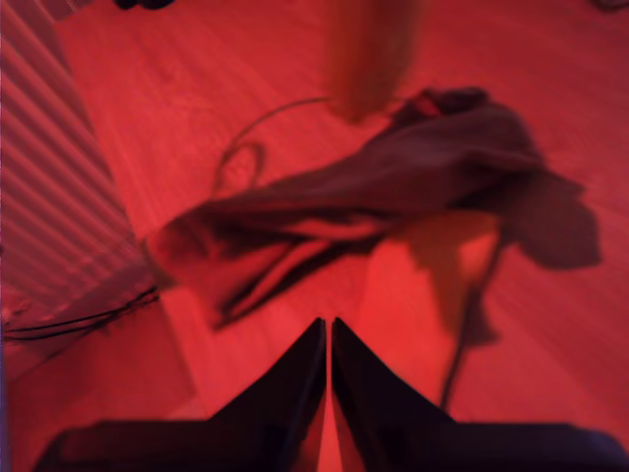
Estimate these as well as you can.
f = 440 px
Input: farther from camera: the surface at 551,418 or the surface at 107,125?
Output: The surface at 107,125
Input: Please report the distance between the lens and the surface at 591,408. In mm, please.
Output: Approx. 207 millimeters
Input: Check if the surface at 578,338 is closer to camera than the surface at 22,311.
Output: Yes
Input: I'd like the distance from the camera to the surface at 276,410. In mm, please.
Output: Approx. 81 millimeters
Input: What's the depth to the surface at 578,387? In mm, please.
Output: Approx. 213 millimeters
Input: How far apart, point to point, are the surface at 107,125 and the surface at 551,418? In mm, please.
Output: Approx. 487 millimeters
